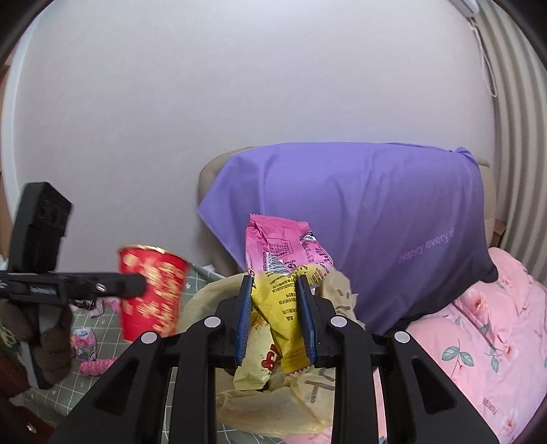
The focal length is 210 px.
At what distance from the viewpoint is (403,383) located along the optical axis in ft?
0.140

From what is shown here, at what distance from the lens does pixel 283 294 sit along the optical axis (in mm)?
112

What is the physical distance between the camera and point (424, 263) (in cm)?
47.4

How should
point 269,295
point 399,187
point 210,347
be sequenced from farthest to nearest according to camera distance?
1. point 399,187
2. point 269,295
3. point 210,347

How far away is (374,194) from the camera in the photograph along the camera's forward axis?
39.7 centimetres

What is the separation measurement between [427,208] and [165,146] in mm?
655

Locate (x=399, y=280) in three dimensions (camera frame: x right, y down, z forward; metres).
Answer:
(0.324, 0.130, 0.462)

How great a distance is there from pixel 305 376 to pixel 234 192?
0.319 m

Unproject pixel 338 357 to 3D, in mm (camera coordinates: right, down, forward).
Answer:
(24, 47, 64)

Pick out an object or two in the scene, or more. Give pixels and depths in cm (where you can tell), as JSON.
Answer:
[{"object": "purple cloth", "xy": [359, 219], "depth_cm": 38.3}, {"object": "cup", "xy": [150, 290], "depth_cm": 14.1}, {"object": "pink floral quilt", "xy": [485, 335]}]

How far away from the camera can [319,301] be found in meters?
0.096

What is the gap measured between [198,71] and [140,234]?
39.3 centimetres

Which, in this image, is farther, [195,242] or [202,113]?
[195,242]

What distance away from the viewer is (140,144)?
0.357 meters

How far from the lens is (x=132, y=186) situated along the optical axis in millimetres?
387

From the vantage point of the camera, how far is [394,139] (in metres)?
0.520

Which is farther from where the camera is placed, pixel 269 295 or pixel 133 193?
pixel 133 193

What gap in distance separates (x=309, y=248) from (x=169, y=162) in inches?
15.13
